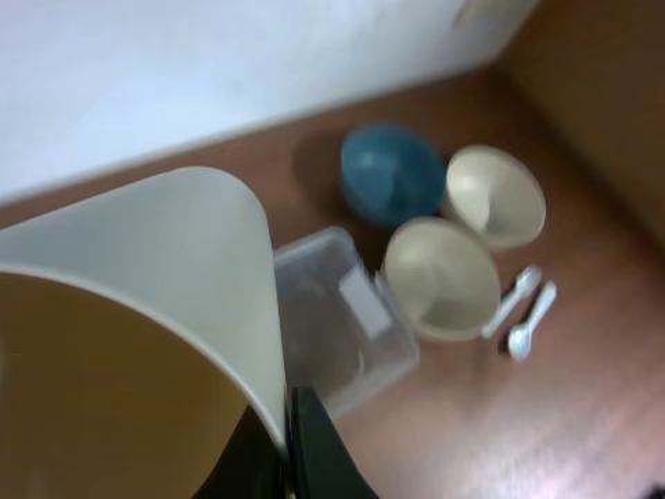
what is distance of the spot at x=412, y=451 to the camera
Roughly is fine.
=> Looks like 57 cm.
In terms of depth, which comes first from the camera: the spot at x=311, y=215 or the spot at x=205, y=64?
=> Looks like the spot at x=205, y=64.
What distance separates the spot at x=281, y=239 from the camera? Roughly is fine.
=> I'd say 64 cm.
